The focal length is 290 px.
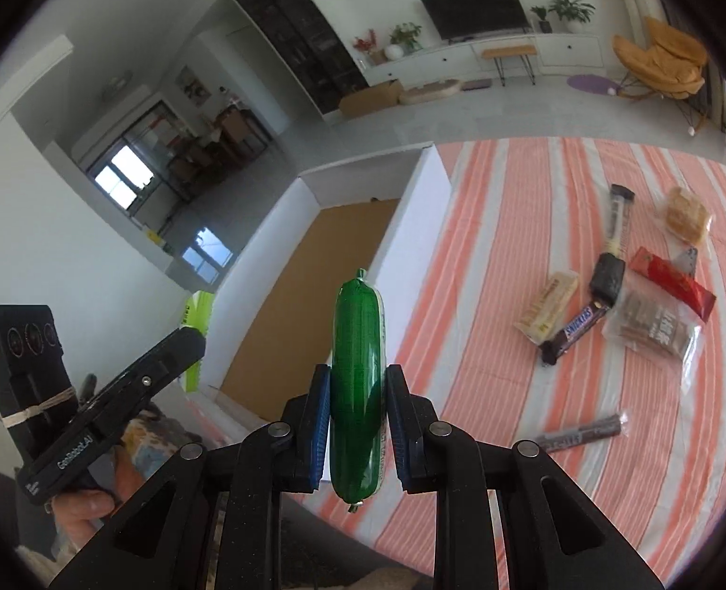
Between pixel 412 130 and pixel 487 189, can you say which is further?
pixel 412 130

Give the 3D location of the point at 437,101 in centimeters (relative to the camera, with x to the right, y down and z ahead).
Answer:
(65.6, -166.2, 205.1)

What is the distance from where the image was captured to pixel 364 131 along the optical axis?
2.331 m

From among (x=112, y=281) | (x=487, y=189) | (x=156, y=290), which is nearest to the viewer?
(x=487, y=189)

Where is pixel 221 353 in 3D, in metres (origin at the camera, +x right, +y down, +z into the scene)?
(-0.253, 0.104, 0.471)

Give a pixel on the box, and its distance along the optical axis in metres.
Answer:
(419,212), 0.370 metres

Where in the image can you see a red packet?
(672, 281)

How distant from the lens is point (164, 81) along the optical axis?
10.089 ft

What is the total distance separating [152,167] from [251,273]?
16.546 ft

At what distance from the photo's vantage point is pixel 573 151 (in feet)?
1.268

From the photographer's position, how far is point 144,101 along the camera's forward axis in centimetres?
309.9

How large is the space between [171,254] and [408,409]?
12.981 ft

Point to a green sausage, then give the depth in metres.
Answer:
(358, 387), 0.102 metres

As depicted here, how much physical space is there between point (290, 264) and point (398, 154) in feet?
0.991

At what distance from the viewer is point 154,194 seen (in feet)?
12.266

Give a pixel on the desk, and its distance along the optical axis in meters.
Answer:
[500, 212], 0.398 meters

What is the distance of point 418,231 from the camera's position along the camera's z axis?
369mm

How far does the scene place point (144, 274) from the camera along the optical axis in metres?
1.593

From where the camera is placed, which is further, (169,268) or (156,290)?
(169,268)

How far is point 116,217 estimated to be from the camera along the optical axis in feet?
7.769

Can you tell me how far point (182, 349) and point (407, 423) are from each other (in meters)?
0.121
